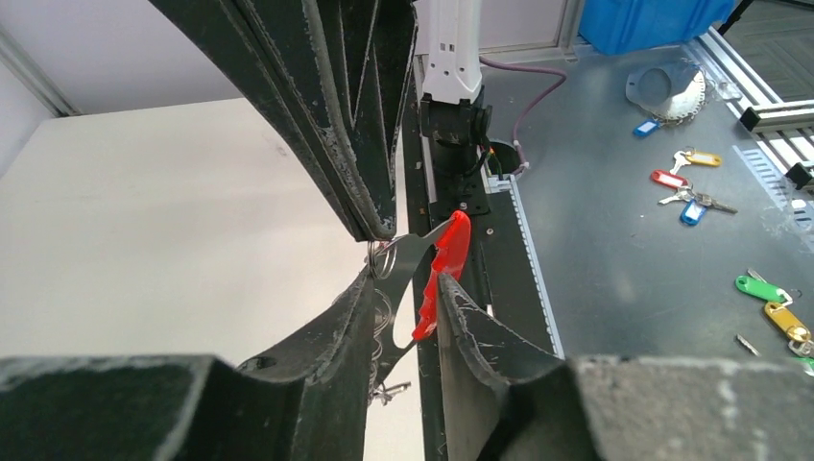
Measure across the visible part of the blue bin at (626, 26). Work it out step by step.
True size ~ 23.3 cm
Opposite edges: (580, 27), (707, 27)
Size in pixels = 707 - 580 = 127 px
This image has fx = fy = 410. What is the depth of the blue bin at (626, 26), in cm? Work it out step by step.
Depth = focal length * true size / size in pixels = 410 * 23.3 / 127 = 75.2 cm
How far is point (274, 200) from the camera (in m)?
0.630
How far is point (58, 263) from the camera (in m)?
0.592
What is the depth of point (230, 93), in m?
0.848
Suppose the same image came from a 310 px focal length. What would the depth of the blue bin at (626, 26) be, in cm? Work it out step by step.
Depth = focal length * true size / size in pixels = 310 * 23.3 / 127 = 56.9 cm
